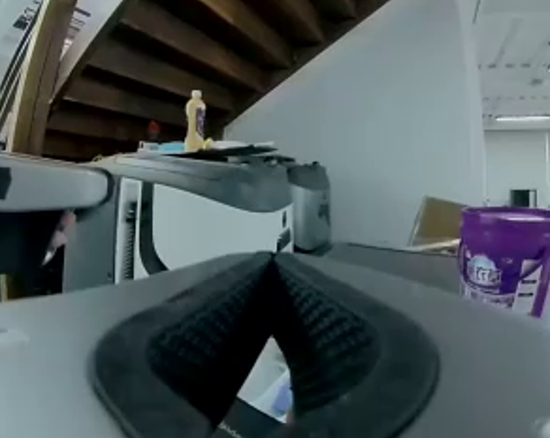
So how far away from us is the point at (452, 40) in this picture?
=> I'd estimate 1.33 metres.
So how far away from us is the point at (417, 228) in this picture?
=> I'd estimate 1.16 metres.
So how far away from us is the point at (245, 89) in this picture?
=> I'd estimate 1.87 metres.
So how far away from us is the point at (437, 46) in this picture?
=> I'd estimate 1.37 metres.
So how far away from us is the point at (125, 252) in this picture?
=> I'd estimate 0.72 metres.
So how far away from us is the point at (274, 196) in this picture?
=> I'd estimate 0.81 metres.
